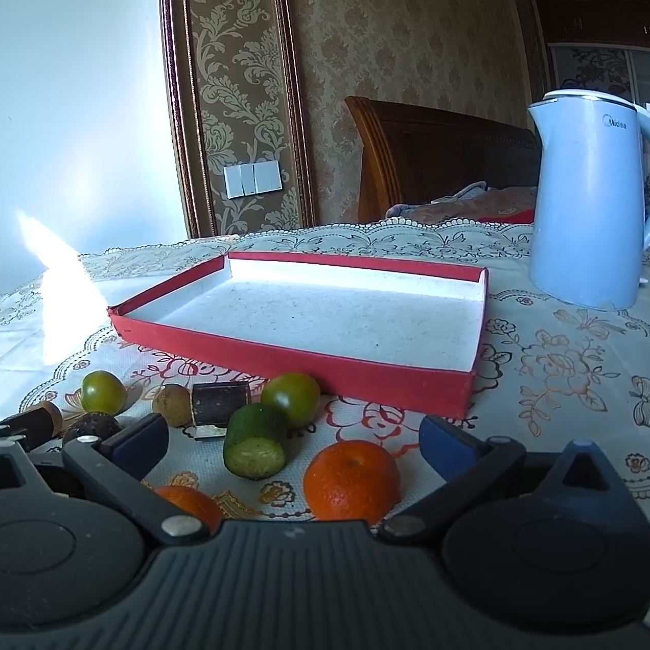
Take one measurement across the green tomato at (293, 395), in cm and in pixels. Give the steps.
Physical span ≈ 3.1 cm
Endpoints: (273, 378), (315, 414)
Apparent span = √((315 - 273)² + (414 - 378)²) = 55 px
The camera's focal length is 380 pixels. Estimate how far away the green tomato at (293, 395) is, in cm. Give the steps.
Depth = focal length × physical span / apparent span = 380 × 3.1 / 55 = 21.4 cm
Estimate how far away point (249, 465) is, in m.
0.18
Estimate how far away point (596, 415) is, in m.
0.18
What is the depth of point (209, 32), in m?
0.78
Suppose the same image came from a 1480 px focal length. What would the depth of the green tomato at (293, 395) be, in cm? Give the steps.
Depth = focal length × physical span / apparent span = 1480 × 3.1 / 55 = 83.4 cm
